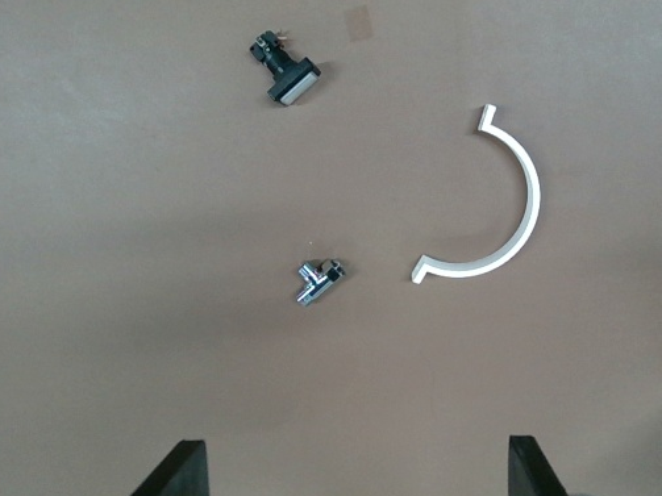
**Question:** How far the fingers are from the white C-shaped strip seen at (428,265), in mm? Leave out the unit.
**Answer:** 385

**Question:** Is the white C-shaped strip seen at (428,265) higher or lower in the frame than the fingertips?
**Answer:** higher

